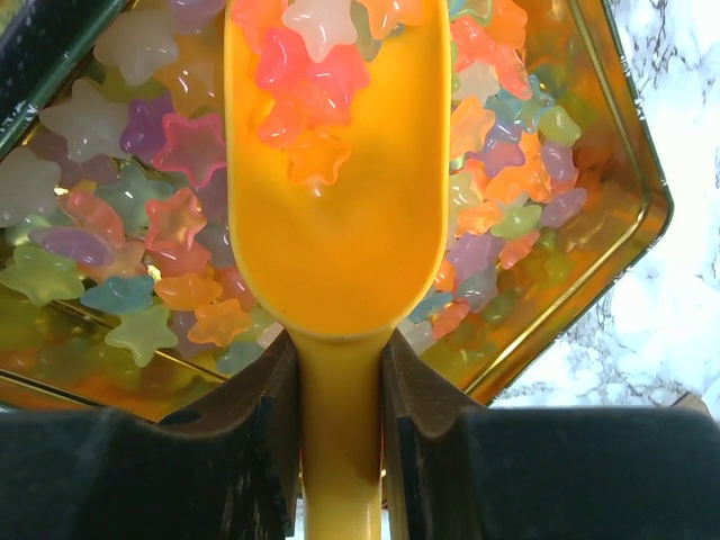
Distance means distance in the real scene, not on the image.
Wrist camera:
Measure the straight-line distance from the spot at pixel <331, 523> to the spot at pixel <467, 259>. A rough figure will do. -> ~11 centimetres
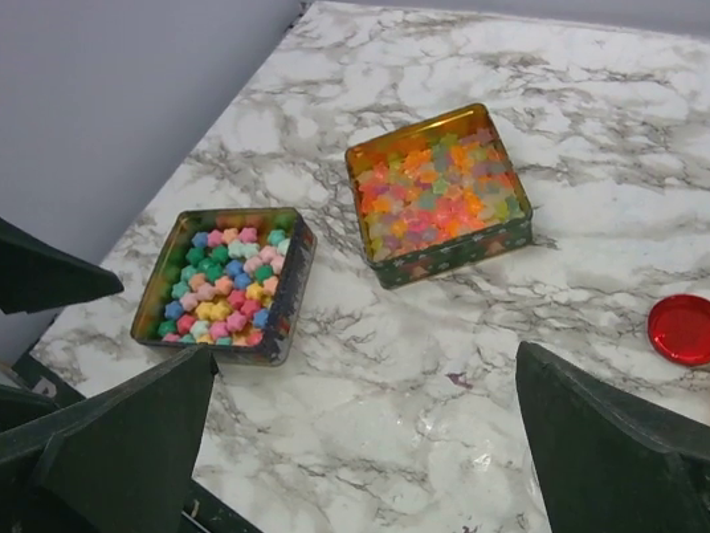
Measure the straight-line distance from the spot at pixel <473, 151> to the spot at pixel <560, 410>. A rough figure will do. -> ~53 centimetres
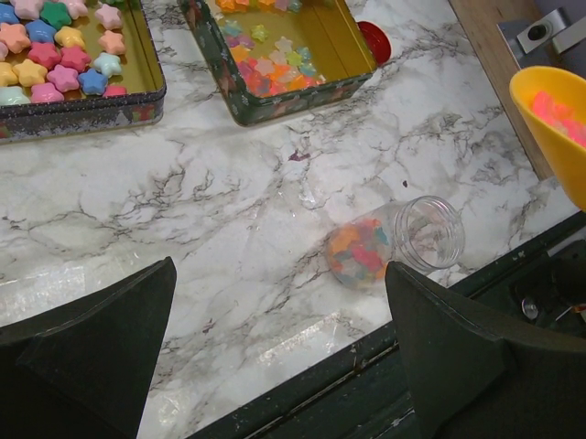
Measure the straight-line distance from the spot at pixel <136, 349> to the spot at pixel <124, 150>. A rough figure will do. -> ~27 centimetres
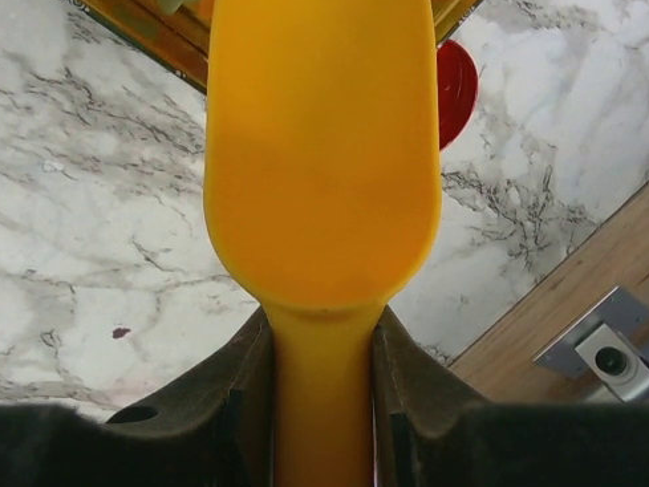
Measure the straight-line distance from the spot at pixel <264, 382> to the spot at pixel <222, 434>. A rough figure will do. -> ~3 centimetres
